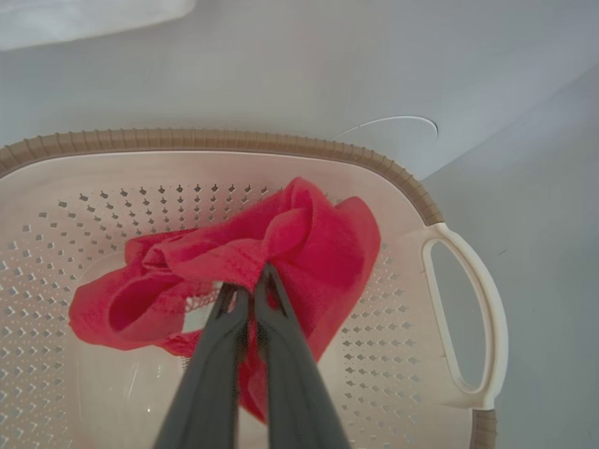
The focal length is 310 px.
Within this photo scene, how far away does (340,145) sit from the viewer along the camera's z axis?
0.709 feet

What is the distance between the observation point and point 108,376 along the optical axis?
0.23 meters

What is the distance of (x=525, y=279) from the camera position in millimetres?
464

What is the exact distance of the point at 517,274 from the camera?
18.09 inches

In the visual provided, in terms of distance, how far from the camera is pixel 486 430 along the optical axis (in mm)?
168

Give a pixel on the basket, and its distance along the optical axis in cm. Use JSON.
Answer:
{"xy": [174, 139], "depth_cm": 19.2}

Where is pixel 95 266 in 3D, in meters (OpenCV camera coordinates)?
(-0.179, 0.037, 0.245)

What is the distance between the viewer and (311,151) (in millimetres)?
218

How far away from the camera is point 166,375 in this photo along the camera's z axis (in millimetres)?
246

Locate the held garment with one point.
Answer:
(325, 244)

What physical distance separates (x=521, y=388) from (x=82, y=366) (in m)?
0.51

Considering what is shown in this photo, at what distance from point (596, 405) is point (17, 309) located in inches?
27.28

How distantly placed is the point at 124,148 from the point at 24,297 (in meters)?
0.12

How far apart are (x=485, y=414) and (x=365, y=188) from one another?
15.7 cm

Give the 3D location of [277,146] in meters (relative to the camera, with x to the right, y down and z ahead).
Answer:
(-0.015, -0.054, 0.212)

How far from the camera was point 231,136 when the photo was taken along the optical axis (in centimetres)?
20.4
